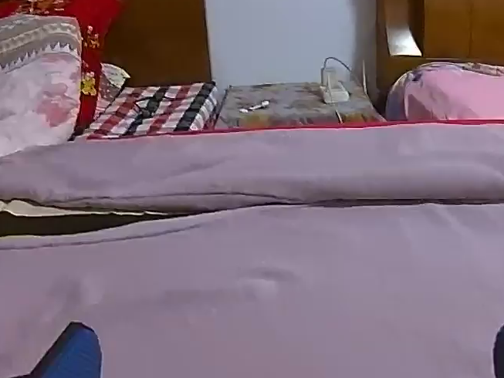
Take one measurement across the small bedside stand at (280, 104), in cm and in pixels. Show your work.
Physical size ≈ 47.3 cm
Endpoints: (221, 107), (370, 101)
Size in the image = √((370 - 221)² + (107 - 101)²) = 149 px
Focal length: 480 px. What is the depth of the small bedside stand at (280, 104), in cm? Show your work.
Depth = focal length × physical size / size in the image = 480 × 47.3 / 149 = 152.4 cm
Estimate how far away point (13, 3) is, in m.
1.408
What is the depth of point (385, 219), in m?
0.407
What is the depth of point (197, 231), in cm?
39.6
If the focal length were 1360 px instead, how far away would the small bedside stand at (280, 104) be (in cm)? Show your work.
Depth = focal length × physical size / size in the image = 1360 × 47.3 / 149 = 431.7 cm
